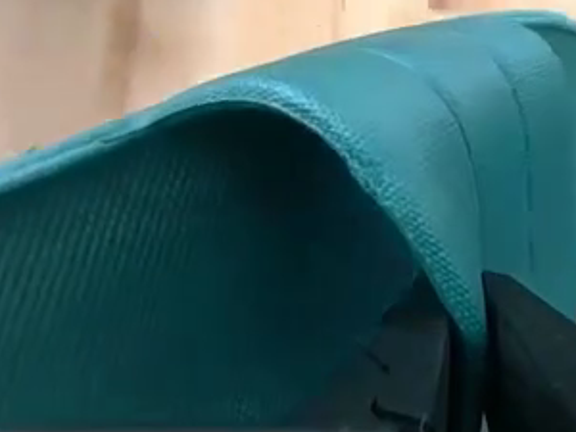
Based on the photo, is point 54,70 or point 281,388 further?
point 54,70

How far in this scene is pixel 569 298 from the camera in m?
0.132

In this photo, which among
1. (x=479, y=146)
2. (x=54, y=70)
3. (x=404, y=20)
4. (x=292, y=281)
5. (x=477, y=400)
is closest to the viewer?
(x=477, y=400)

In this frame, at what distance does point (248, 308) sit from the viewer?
0.413 feet

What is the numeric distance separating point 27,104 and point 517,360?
0.218 m

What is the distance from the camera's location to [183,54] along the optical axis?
0.852ft

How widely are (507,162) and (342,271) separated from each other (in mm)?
40

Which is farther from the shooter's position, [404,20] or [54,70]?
[404,20]

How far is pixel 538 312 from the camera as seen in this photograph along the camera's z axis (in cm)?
8.2

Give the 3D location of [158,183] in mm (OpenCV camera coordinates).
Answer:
(-21, -5, 109)

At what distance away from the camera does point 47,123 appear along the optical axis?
0.244m

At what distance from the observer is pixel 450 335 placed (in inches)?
3.10

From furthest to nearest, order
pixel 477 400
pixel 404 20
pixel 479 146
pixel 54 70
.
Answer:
pixel 404 20
pixel 54 70
pixel 479 146
pixel 477 400

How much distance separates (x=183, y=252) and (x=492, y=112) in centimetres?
6.2

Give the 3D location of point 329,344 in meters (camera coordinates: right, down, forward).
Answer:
(0.009, 0.026, 0.129)

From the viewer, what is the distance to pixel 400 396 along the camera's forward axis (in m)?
0.063

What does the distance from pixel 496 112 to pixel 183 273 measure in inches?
2.56

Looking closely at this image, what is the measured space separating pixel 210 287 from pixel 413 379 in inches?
2.42

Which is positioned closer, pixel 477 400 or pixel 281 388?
pixel 477 400

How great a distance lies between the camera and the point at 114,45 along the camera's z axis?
257mm

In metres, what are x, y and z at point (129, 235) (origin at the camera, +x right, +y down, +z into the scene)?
(-0.025, 0.003, 0.111)

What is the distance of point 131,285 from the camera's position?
11.4 centimetres

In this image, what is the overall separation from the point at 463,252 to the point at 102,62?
201 millimetres
